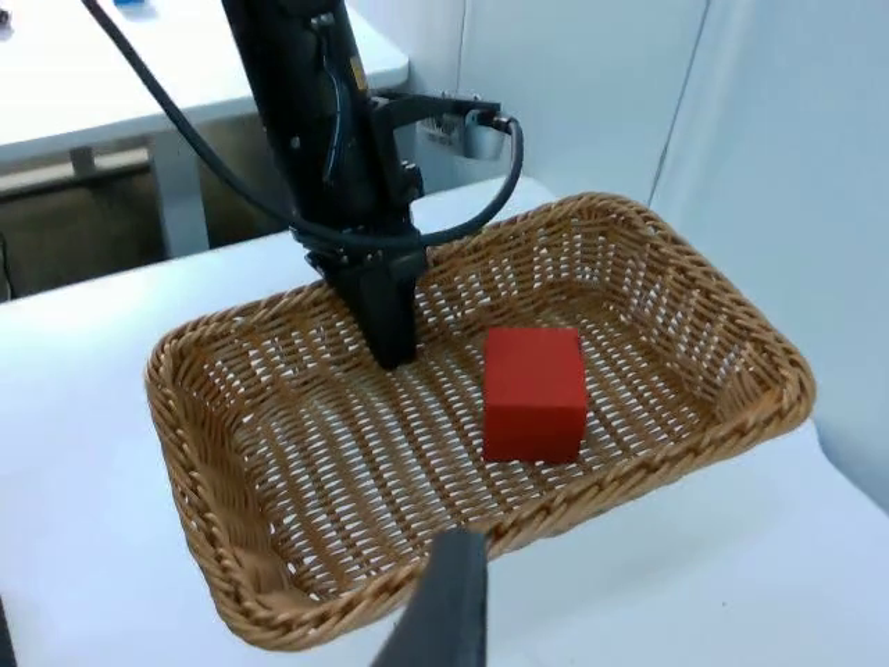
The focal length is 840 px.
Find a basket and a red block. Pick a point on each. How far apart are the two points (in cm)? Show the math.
Basket: at (320, 466), depth: about 46.2 cm
Red block: at (535, 385), depth: about 41.8 cm
Difference across the image: about 12.2 cm
Depth difference = 46.2 - 41.8 = 4.4 cm
Total distance = sqrt(difference across the image^2 + depth difference^2) = sqrt(12.2^2 + 4.4^2) = 13.0 cm
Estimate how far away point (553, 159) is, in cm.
103.5
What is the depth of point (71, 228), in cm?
209.9
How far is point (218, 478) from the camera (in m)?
0.41
